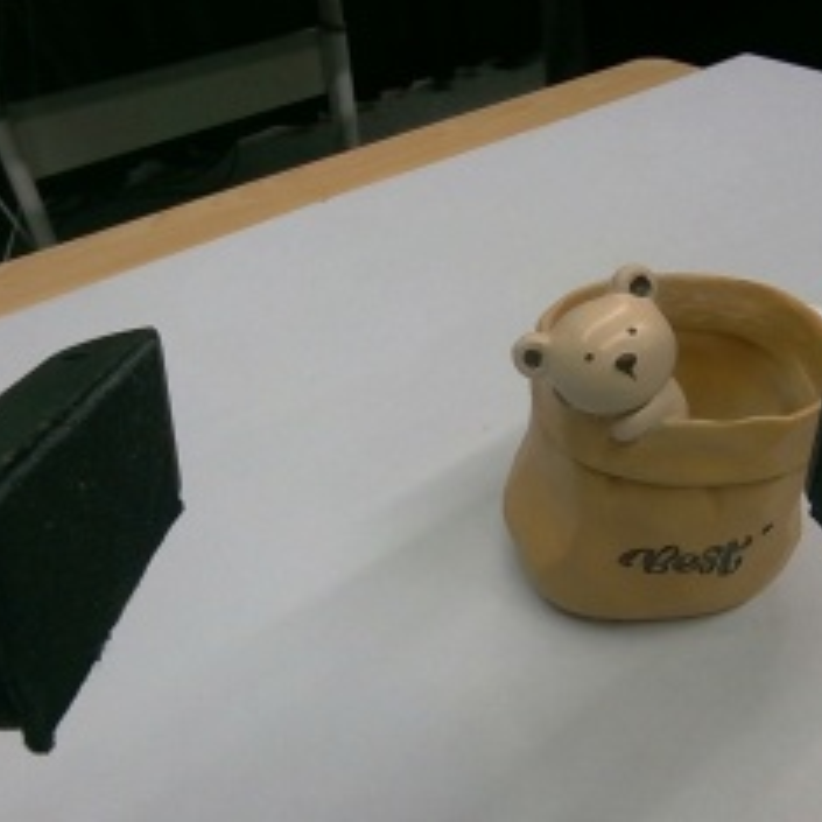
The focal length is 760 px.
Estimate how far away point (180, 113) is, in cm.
166.3
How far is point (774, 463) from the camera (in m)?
0.180
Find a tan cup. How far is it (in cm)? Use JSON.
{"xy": [655, 522], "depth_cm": 18.9}
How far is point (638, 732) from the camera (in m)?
0.197
